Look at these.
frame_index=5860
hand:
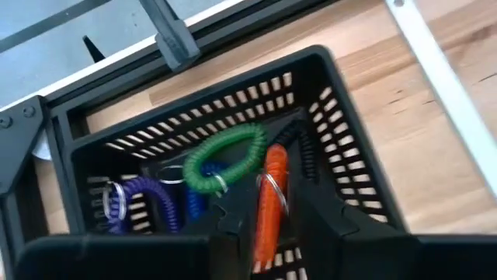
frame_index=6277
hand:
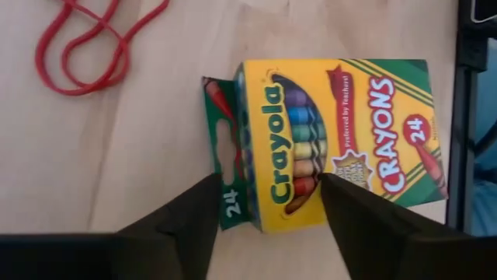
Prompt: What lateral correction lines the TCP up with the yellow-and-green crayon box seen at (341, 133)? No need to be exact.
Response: 0.03 meters to the right

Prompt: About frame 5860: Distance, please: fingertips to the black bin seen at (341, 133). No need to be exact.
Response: around 0.05 meters

